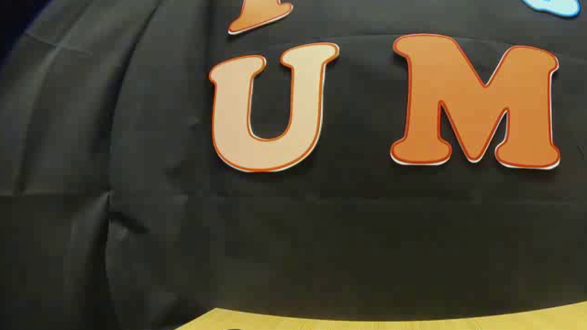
Operator: camera to point (430, 90) distance pls
Measure in centimetres. No need to be exact.
Robot: 57 cm.
Operator: Between point (401, 297) and point (334, 98), which is nearer the lens?
Robot: Point (401, 297) is closer.
Operator: I need to know which of point (161, 281) and point (380, 299) is farther from the camera.
Robot: That would be point (161, 281).
